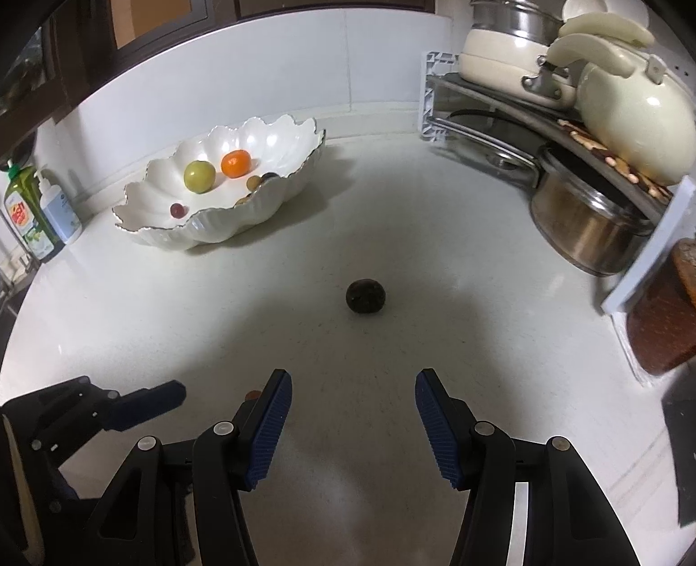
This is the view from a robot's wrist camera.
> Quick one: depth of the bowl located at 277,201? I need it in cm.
24.8 cm
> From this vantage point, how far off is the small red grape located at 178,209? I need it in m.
0.305 m
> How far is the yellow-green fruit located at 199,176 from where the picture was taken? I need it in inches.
12.5 in
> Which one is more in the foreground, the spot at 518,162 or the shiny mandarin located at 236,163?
The spot at 518,162
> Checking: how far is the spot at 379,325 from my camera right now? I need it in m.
0.205 m
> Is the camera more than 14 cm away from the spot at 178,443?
No
